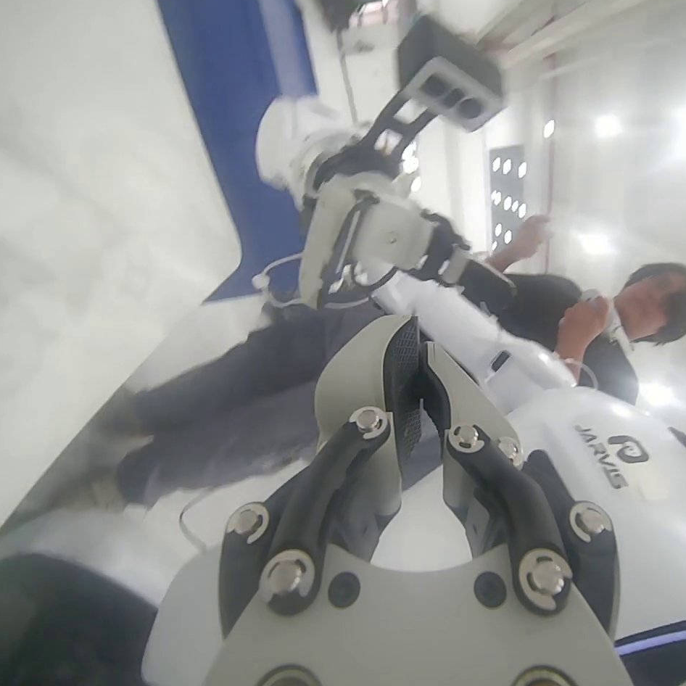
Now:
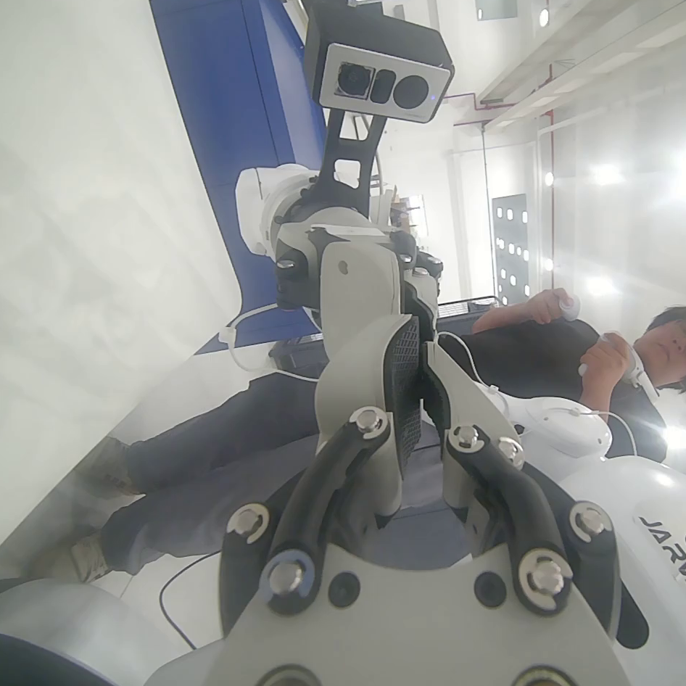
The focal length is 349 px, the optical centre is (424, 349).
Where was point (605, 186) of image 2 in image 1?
[606, 137]
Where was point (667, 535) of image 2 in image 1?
[594, 437]
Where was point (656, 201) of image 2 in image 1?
[656, 157]
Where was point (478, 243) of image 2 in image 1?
[473, 197]
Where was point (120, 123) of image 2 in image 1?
[124, 82]
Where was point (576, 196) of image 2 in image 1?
[576, 148]
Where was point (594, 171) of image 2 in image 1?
[595, 121]
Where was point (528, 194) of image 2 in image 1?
[526, 145]
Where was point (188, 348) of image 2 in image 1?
[194, 299]
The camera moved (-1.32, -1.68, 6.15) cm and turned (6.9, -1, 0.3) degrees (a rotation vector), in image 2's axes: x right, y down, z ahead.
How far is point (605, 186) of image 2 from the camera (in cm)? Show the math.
Match in image 1: (606, 137)
Lens distortion: too large to triangulate
Estimated depth ≈ 536.5 cm
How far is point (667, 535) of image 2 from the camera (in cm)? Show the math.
Match in image 1: (594, 437)
Lens distortion: too large to triangulate
Estimated depth ≈ 24.6 cm
